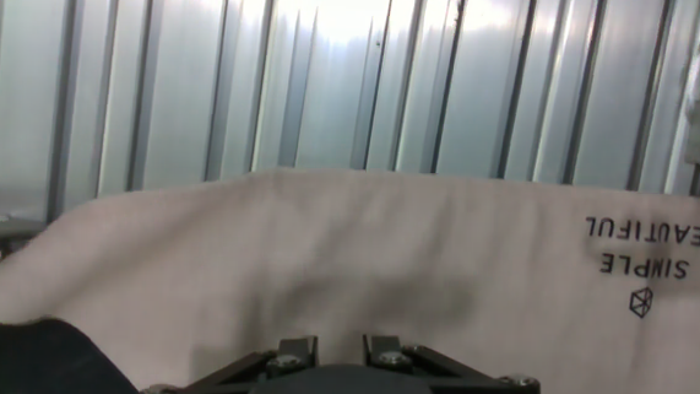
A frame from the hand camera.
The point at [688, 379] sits 33.4 cm from the camera.
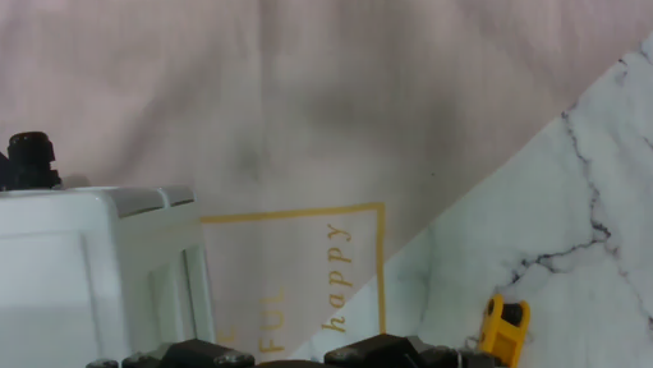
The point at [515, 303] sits 43.1 cm from the camera.
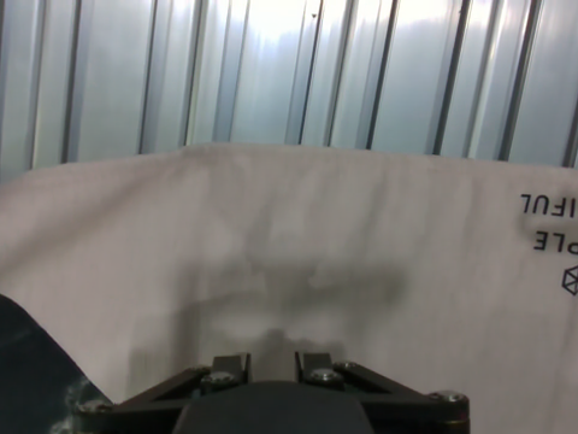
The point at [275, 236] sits 30.6 cm from the camera.
